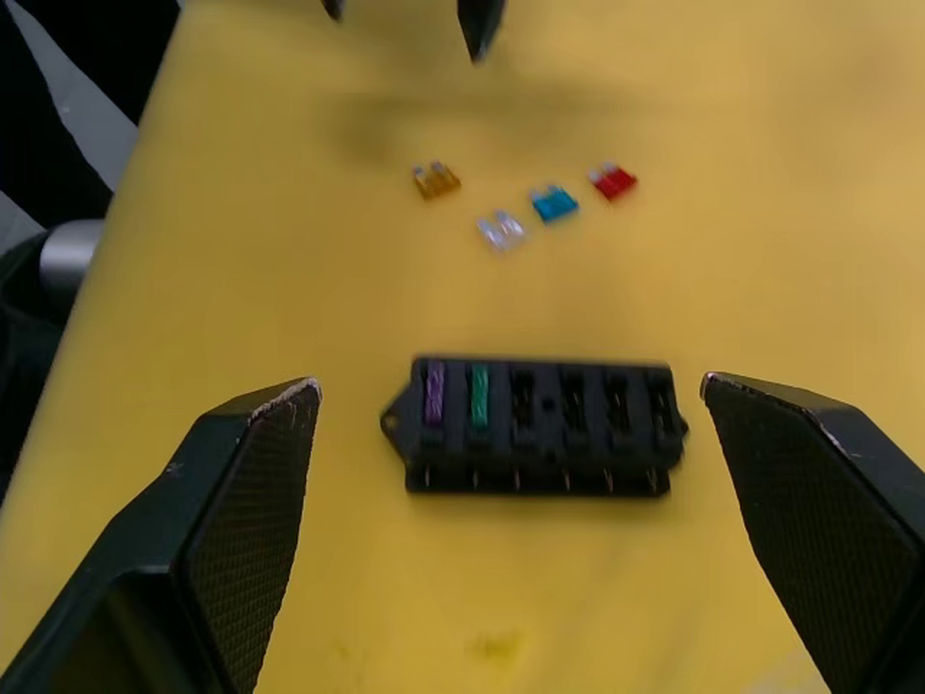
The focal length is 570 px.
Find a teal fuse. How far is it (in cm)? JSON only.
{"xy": [480, 372], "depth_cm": 18.4}
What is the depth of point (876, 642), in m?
0.06
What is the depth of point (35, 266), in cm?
37.3
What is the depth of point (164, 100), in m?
0.27
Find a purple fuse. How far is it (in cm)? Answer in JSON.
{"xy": [435, 382], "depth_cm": 18.2}
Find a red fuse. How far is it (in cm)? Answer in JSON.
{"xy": [609, 180], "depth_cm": 26.6}
